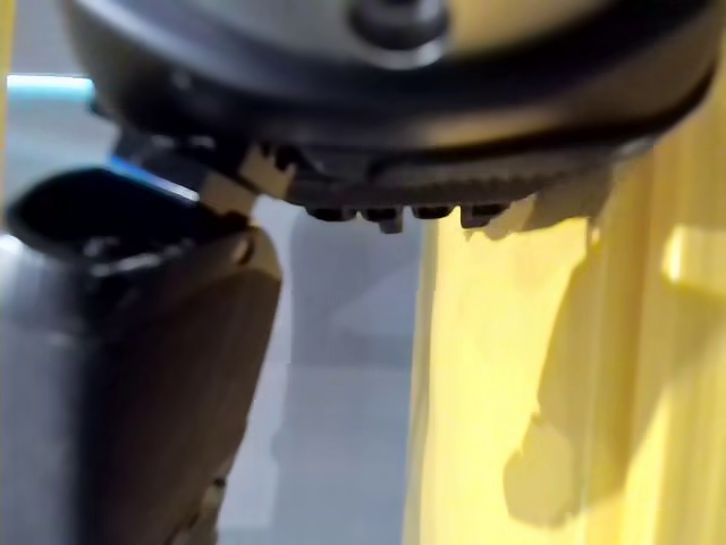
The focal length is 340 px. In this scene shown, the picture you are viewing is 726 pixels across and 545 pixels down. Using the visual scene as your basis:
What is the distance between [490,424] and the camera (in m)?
0.154

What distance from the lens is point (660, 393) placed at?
0.230 ft

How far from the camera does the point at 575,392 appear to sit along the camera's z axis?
107 mm

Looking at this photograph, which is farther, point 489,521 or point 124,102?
point 489,521

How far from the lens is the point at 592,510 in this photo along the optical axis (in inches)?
3.96

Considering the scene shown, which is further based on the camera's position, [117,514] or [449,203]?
[449,203]

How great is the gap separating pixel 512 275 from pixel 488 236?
28 millimetres

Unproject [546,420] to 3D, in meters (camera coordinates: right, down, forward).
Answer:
(0.062, 0.049, 0.121)

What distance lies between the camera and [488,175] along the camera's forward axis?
0.063m

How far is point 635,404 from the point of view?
0.077m

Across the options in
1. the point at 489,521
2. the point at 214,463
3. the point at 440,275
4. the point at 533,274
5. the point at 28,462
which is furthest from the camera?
the point at 440,275

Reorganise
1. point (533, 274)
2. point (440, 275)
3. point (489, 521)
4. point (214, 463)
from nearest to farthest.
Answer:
point (214, 463) → point (533, 274) → point (489, 521) → point (440, 275)

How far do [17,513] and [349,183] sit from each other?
0.072 m

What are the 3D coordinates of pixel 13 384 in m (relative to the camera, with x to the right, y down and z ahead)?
(-0.044, 0.013, 0.042)

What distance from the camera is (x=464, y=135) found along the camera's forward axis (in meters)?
0.052

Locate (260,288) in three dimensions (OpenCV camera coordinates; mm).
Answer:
(-20, 2, 64)

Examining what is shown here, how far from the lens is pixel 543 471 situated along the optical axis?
12.2 cm

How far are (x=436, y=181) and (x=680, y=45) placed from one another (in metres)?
0.037

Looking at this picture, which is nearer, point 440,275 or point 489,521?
point 489,521

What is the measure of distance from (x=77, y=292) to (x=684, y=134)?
10.8cm

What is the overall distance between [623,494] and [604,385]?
28 mm

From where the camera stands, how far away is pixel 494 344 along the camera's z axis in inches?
5.82

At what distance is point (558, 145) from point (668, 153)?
3.7cm
